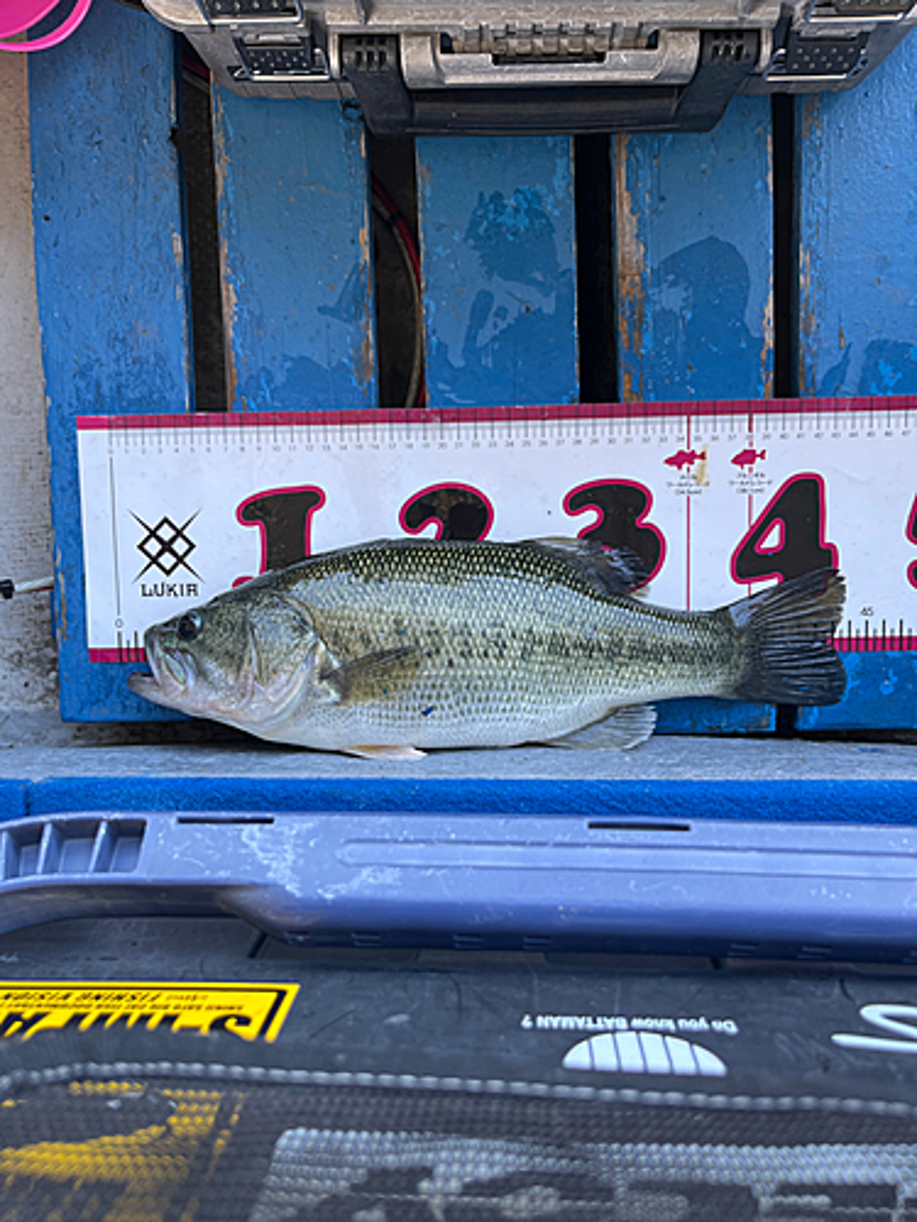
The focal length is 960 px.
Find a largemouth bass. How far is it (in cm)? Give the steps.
Location: (482, 648)
Edges: (130, 678), (830, 643)
Size in the image = √((830 − 130)² + (678 − 643)²) = 701 px
True size ≈ 41.5 cm
Depth = focal length × true size ÷ size in the image = 960 × 41.5 ÷ 701 = 56.8 cm
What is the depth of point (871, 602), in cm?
61.5
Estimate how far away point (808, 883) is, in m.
0.447
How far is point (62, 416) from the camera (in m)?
0.627
